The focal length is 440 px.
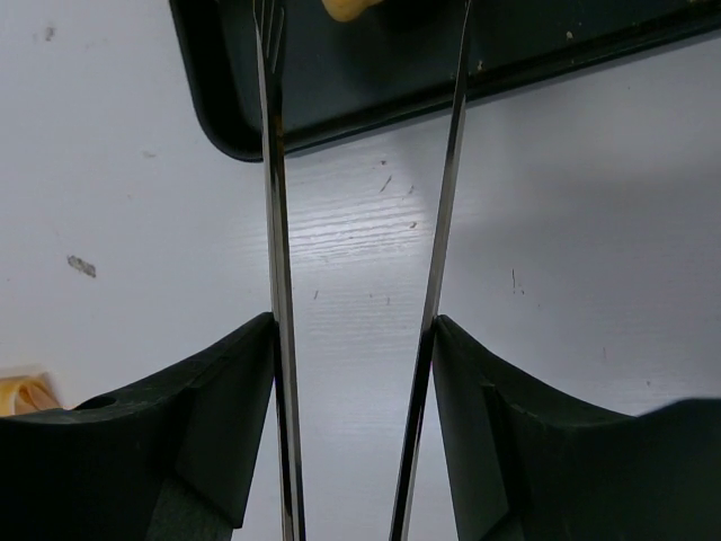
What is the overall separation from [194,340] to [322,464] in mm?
125

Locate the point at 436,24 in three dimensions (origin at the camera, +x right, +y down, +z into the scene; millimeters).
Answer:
(33, -120, 216)

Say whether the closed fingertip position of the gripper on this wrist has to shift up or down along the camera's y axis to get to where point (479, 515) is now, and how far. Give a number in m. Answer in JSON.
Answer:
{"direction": "down", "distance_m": 0.029}

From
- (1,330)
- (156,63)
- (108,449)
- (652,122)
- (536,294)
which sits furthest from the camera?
(1,330)

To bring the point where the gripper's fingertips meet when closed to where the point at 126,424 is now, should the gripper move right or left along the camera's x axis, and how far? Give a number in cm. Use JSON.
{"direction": "left", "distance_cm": 2.8}

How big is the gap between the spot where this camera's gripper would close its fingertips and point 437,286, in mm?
100

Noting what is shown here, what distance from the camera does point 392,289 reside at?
25.3cm

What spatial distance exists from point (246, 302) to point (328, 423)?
0.312ft

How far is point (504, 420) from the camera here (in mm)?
70

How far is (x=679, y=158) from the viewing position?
193mm

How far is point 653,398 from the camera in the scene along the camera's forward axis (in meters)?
0.21

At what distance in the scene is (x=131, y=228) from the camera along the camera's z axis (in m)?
0.32

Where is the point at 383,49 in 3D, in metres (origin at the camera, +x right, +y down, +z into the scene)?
(0.007, -0.113, 0.228)

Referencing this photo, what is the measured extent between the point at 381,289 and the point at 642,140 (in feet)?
0.48

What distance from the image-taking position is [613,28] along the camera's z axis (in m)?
0.19

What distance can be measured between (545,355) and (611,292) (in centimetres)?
4.5

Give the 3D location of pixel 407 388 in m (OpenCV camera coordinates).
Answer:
(0.022, 0.071, 0.260)

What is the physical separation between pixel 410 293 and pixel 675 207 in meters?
0.13

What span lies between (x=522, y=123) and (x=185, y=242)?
22.5cm

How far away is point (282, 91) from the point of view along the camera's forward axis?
253 mm

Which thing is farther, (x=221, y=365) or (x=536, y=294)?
(x=536, y=294)

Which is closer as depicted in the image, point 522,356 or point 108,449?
point 108,449

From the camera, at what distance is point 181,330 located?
0.32 m

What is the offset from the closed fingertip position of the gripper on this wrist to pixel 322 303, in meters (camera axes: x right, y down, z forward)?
(-0.023, 0.003, 0.122)

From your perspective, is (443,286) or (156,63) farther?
(156,63)

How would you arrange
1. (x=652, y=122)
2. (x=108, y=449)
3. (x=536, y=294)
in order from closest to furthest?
(x=108, y=449), (x=652, y=122), (x=536, y=294)

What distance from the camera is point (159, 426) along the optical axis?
6.8cm
